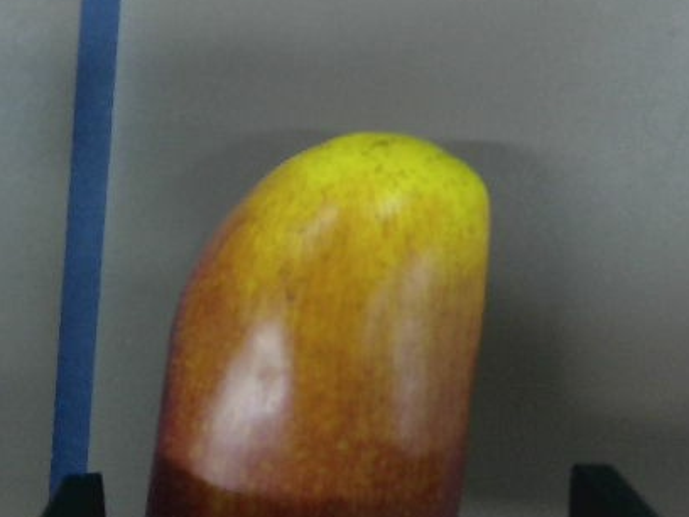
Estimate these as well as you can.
To face the glossy mango at pixel column 309, row 453 head-on, the hand should translate 6 millimeters to the left and 18 millimeters up.
The glossy mango at pixel column 309, row 453 lies at roughly 135 millimeters from the camera.
